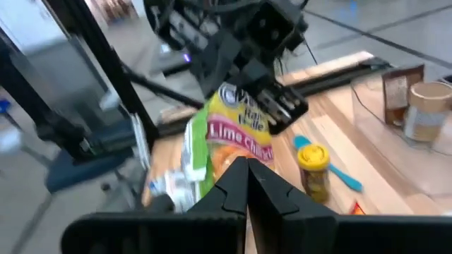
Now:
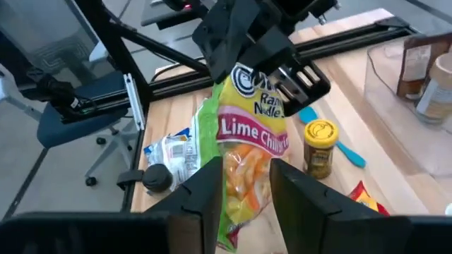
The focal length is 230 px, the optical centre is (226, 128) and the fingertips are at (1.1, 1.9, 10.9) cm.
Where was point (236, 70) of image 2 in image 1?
[223, 87]
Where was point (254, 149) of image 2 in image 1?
[238, 150]
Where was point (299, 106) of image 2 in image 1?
[284, 125]
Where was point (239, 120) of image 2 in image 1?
[225, 126]
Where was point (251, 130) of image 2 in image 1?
[236, 135]
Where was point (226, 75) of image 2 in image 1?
[214, 92]
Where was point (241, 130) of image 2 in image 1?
[227, 133]
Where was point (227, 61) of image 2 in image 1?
[215, 82]
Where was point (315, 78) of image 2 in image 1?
[296, 101]
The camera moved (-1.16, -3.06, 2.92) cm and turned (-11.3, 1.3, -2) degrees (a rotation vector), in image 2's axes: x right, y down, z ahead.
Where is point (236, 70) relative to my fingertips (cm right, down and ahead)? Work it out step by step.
In image 1: (223, 87)
Lens distortion: small
Without the rotation = (223, 87) rotated by (11.3, -1.3, 2) degrees = (220, 38)
Shift in y = 38 − 70 = -32 px
Pixels from centre = 38 − 128 = -90 px
Depth = (focal length × move down − pixels from centre × move ahead) / shift = (230 × (-3.06) − (-90) × 2.92) / (-32) = (-703.8 − (-262.8)) / (-32) = -441 / (-32) = 13.8 cm
Right of the camera = (x − centre x) × depth / focal length = (236 − 226) × 13.8 / 230 = 0.6 cm
Down from the camera = (y − centre y) × depth / focal length = (70 − 128) × 13.8 / 230 = -3.5 cm
From the fingertips = (right, down, depth) − fingertips = (0.6, -3.5, 13.8) − (1.1, 1.9, 10.9) = (-0.5, -5.4, 2.9) cm
Between the fingers? no
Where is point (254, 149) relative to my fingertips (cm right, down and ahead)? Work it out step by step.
In image 1: (238, 150)
Lens distortion: small
Without the rotation = (238, 150) rotated by (11.3, -1.3, 2) degrees = (233, 105)
Shift in y = 105 − 149 = -44 px
Pixels from centre = 105 − 128 = -23 px
Depth = (focal length × move down − pixels from centre × move ahead) / shift = (230 × (-3.06) − (-23) × 2.92) / (-44) = (-703.8 − (-67.16)) / (-44) = -636.64 / (-44) = 14.5 cm
Right of the camera = (x − centre x) × depth / focal length = (254 − 226) × 14.5 / 230 = 1.8 cm
Down from the camera = (y − centre y) × depth / focal length = (149 − 128) × 14.5 / 230 = 1.3 cm
From the fingertips = (right, down, depth) − fingertips = (1.8, 1.3, 14.5) − (1.1, 1.9, 10.9) = (0.7, -0.6, 3.6) cm
Between the fingers? no
